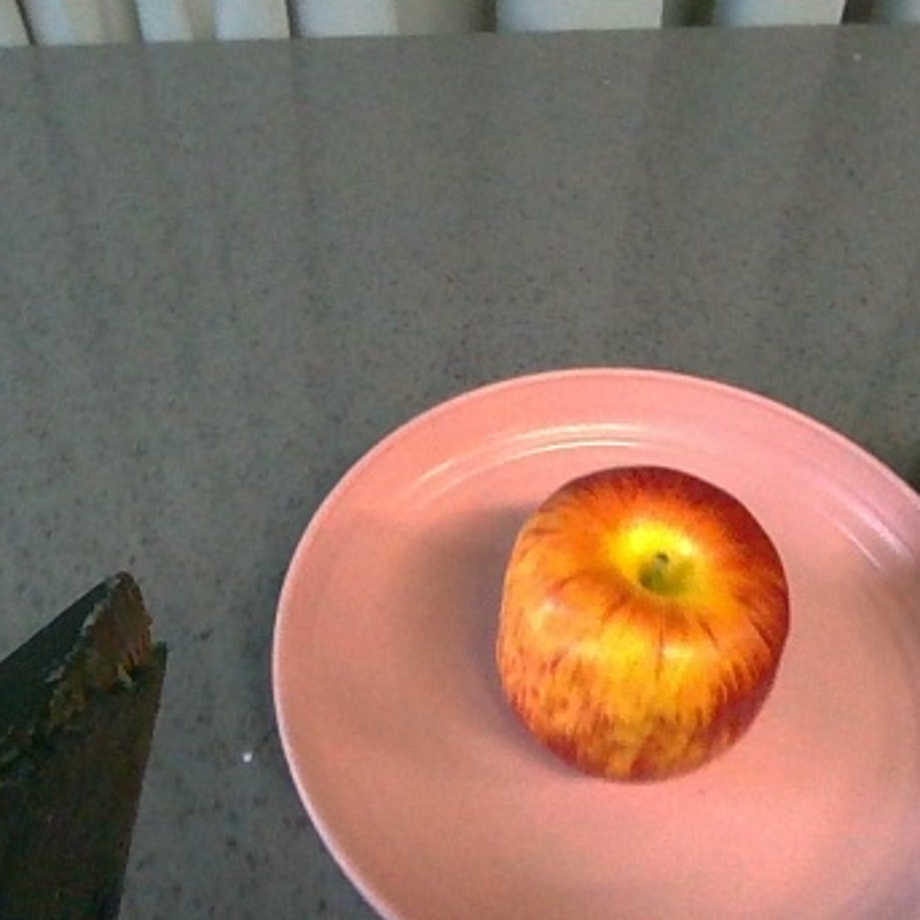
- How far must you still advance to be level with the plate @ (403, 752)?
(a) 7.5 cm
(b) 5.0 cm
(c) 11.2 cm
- c
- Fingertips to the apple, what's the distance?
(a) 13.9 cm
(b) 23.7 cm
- a
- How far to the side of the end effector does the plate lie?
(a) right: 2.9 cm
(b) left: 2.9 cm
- b
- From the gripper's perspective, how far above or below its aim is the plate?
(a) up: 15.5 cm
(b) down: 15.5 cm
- b
